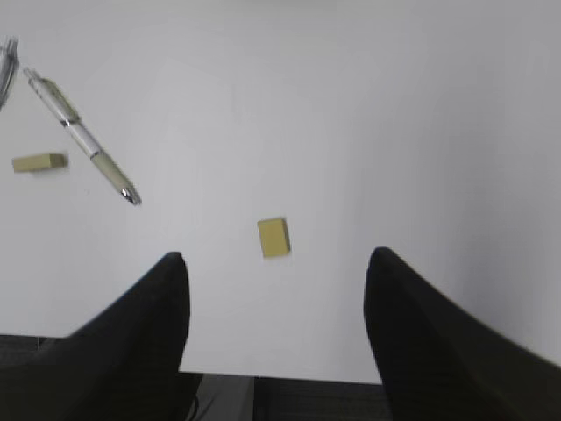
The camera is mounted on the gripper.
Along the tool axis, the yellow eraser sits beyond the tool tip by 213 mm.
